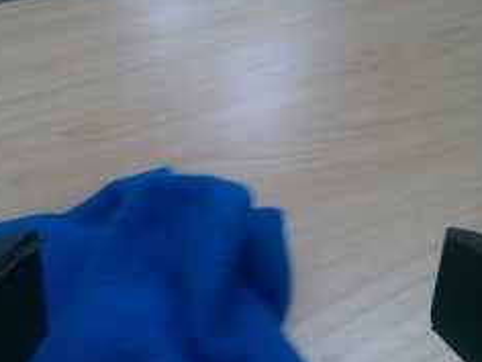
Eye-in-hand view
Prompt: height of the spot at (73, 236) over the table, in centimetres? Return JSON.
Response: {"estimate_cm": 2.0}

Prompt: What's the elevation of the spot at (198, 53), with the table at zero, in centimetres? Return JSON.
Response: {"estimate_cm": 0.0}

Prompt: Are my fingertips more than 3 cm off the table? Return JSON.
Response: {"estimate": true}

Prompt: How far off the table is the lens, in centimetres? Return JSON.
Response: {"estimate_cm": 17.1}

